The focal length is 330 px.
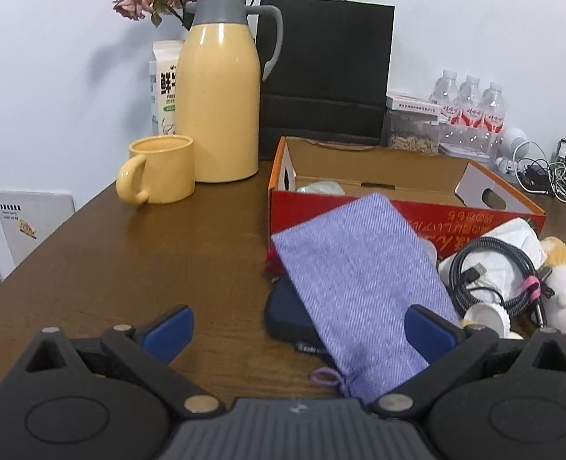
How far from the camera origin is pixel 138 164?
390mm

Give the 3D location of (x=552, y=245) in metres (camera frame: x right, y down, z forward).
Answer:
(0.285, 0.017, 0.265)

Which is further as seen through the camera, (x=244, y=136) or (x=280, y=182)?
(x=244, y=136)

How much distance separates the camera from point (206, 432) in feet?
0.17

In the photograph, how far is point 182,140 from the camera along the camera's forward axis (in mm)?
474

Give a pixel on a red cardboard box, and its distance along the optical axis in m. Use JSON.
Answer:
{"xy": [498, 189], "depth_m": 0.412}

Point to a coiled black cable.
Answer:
[498,271]

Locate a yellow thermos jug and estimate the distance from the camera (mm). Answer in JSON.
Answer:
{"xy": [218, 94], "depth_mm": 450}

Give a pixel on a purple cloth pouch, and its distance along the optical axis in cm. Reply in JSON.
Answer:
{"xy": [360, 289], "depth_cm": 22.2}

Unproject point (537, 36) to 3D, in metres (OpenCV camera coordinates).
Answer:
(0.632, -0.489, 0.537)

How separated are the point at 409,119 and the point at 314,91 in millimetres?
184

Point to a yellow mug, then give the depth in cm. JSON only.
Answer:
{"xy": [160, 169], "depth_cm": 41.6}

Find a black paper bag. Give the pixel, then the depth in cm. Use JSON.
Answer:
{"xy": [325, 72], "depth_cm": 56.2}

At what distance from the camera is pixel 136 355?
0.08m

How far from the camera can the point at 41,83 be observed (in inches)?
26.75

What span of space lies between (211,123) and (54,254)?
28.7 centimetres

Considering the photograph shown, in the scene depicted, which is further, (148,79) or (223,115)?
(148,79)

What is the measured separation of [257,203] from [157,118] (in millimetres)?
277

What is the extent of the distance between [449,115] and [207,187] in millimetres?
526

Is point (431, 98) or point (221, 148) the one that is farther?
point (431, 98)

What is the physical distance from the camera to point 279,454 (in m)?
0.05

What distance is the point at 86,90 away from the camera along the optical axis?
0.69 meters

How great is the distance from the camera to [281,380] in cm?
20.6
